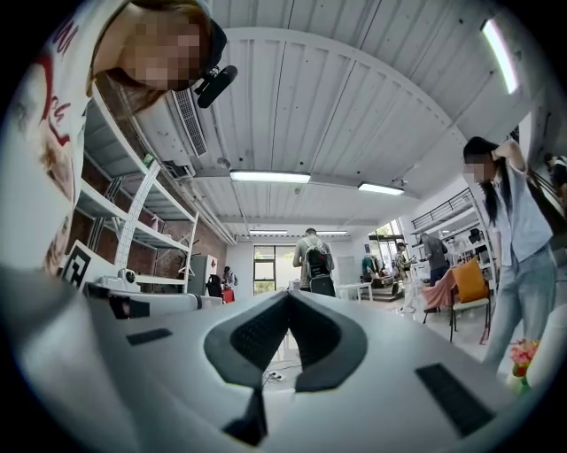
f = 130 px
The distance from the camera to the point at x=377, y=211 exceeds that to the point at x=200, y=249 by 0.82 m.
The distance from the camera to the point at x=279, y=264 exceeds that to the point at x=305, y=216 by 1.12 m.
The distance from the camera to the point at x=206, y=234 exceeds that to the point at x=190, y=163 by 1.92 m.
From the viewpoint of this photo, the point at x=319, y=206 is 3.62 m away.
